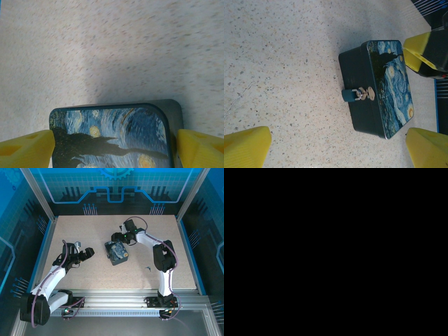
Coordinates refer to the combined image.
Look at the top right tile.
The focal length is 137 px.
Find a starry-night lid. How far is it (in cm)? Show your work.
Pixel: (392, 83)
Opposite edges: (383, 40), (400, 127)
Apparent span = sqrt((400 - 383)^2 + (127 - 40)^2) = 89 px
Actual span: about 16.9 cm
Distance = focal length * actual span / apparent span = 137 * 16.9 / 89 = 26.0 cm
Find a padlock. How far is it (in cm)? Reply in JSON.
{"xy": [358, 95], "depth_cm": 24.3}
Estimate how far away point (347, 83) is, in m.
0.268
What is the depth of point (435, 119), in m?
0.641
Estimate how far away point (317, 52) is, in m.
0.246
